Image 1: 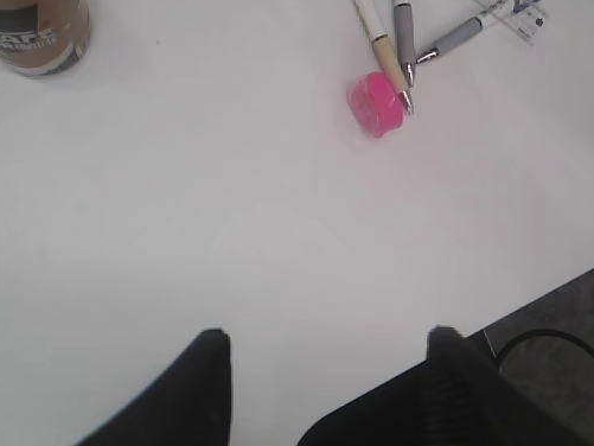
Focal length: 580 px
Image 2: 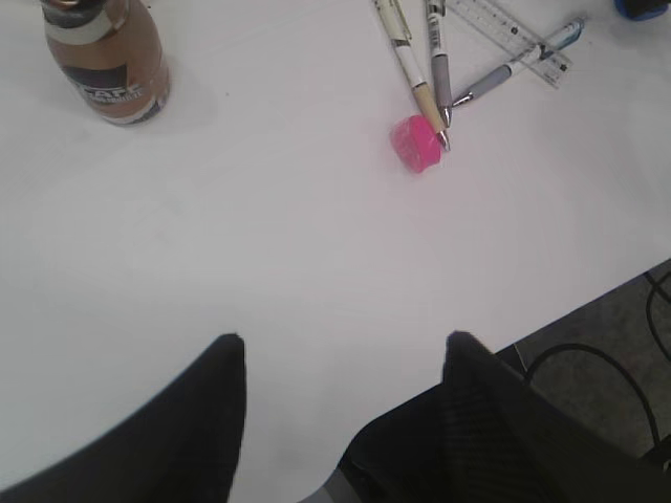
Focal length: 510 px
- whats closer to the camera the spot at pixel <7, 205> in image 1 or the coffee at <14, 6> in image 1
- The coffee at <14, 6> in image 1.
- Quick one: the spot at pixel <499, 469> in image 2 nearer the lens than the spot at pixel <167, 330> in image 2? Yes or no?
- Yes.
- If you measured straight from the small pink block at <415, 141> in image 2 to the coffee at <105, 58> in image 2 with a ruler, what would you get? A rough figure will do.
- 20 cm.
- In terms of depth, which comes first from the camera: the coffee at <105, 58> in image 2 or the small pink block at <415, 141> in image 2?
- The coffee.
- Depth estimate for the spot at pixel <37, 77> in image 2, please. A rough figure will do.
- 35 cm.
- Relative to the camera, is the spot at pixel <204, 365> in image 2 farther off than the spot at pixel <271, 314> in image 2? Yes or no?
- No.
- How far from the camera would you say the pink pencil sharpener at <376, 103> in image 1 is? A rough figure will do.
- 36 cm.
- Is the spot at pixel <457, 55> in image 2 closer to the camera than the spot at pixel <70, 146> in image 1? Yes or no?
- No.
